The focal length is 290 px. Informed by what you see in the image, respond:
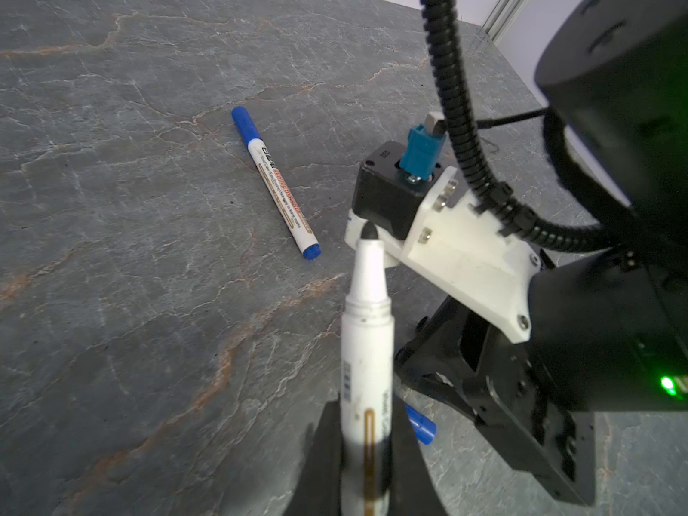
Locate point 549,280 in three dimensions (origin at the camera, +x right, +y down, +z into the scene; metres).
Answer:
(0.088, 0.009, 0.119)

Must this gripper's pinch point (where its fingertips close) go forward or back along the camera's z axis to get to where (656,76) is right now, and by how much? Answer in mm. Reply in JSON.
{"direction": "back", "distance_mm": 45}

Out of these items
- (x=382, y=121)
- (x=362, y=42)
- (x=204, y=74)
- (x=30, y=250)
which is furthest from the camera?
(x=362, y=42)

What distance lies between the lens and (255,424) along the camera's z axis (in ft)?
0.55

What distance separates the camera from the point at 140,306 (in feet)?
0.57

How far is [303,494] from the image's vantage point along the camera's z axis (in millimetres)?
63

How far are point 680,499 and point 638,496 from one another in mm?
55

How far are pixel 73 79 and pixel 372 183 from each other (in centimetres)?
25.1

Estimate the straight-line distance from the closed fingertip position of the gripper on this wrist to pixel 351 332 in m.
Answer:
0.04

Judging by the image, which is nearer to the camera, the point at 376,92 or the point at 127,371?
the point at 127,371

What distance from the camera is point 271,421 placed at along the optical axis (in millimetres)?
170

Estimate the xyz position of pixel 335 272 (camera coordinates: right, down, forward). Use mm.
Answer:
(-6, 10, 224)

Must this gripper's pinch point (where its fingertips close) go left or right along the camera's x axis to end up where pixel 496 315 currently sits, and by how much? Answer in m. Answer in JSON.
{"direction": "right", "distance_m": 0.057}

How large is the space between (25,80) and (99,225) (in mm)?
120

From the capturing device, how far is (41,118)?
202 mm

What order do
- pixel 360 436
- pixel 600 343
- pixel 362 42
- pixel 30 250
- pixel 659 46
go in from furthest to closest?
1. pixel 362 42
2. pixel 30 250
3. pixel 600 343
4. pixel 360 436
5. pixel 659 46

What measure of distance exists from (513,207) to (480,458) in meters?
0.18

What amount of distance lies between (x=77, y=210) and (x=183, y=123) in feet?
0.31

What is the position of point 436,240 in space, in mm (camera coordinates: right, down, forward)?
(39, -7, 120)

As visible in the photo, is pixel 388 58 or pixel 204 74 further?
pixel 388 58

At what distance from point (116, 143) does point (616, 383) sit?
30.2 cm

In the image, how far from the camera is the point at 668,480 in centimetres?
24.6

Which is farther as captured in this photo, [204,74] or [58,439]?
[204,74]

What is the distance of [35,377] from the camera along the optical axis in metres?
0.15

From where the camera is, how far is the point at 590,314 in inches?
3.96

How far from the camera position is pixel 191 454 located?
0.15 m

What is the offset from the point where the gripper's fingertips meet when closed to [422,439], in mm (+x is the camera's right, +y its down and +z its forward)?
(47, 58, 89)
